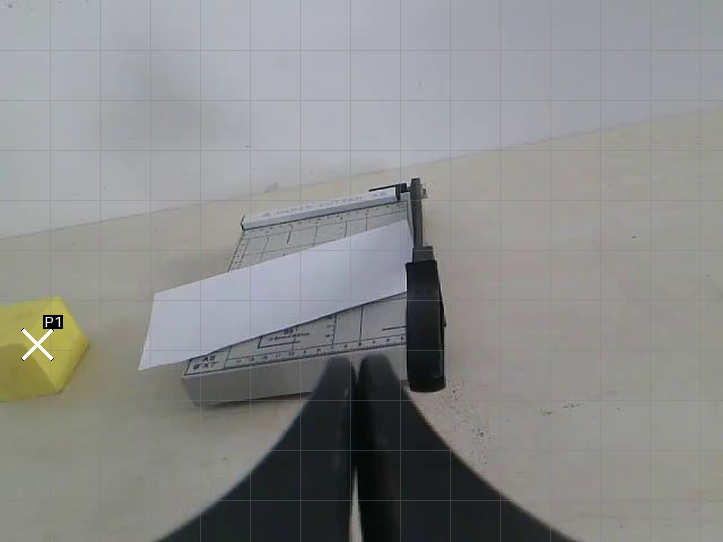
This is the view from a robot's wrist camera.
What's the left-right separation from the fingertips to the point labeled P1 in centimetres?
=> Left 26.4 cm
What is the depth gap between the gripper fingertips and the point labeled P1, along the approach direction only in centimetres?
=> 31.1 cm
